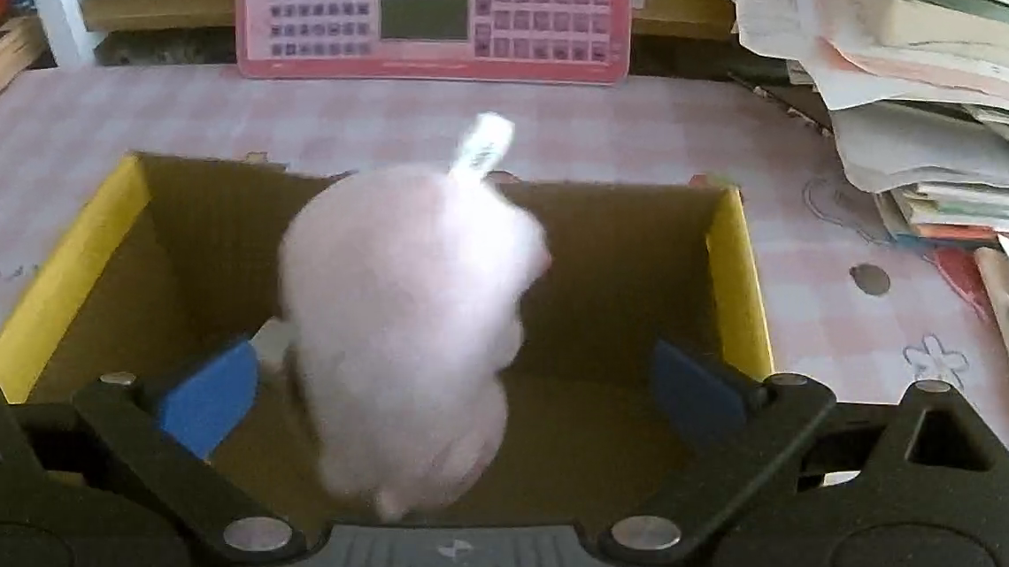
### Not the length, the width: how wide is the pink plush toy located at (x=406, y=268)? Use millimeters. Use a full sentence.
The true width of the pink plush toy located at (x=406, y=268) is 69 mm.

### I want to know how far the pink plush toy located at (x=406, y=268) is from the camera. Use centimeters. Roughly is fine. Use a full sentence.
In camera coordinates, the pink plush toy located at (x=406, y=268) has a depth of 18 cm.

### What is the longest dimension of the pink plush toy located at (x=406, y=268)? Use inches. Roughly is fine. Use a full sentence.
The length of the pink plush toy located at (x=406, y=268) is about 4 in.

